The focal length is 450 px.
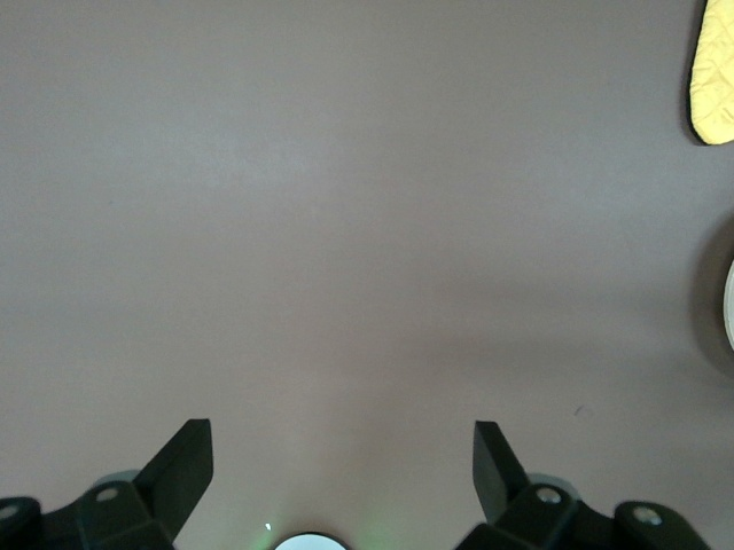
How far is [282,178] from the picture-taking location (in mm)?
623

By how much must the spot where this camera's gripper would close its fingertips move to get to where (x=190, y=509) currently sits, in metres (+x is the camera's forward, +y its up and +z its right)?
(-0.031, -0.007, -0.044)

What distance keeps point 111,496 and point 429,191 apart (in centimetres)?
56.7

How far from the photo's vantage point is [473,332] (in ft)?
2.148

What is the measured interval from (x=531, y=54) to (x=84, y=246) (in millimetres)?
686

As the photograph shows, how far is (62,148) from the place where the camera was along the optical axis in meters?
0.623

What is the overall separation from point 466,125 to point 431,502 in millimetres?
572

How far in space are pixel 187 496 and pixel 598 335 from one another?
0.650 metres

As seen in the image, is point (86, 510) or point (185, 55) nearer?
point (86, 510)

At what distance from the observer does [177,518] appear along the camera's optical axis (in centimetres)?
12.3

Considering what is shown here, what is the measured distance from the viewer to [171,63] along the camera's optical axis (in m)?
0.603

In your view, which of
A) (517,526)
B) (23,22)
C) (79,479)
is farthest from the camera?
(79,479)

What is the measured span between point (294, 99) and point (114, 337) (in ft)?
1.448

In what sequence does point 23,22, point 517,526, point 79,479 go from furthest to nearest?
point 79,479, point 23,22, point 517,526

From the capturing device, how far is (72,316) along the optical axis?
66.1cm

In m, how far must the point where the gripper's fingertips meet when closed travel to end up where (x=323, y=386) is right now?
0.520

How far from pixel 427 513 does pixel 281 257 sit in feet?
1.521

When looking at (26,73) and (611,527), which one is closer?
(611,527)

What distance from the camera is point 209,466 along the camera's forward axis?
0.151 m

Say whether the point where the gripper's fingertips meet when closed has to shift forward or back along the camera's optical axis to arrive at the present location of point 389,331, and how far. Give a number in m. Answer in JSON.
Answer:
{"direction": "forward", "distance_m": 0.492}

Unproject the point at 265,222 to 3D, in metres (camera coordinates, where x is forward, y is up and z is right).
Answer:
(0.634, 0.082, -0.150)

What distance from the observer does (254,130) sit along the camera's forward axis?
2.015ft

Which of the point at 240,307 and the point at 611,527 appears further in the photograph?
the point at 240,307

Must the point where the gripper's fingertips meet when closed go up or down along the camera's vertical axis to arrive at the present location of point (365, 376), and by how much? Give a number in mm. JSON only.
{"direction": "down", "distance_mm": 83}

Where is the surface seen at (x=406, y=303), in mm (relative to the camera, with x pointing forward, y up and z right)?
(649, -34, 52)

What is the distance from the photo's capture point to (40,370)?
67.5 cm

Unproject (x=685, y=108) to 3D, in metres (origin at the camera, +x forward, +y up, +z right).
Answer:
(0.600, 0.234, 0.429)
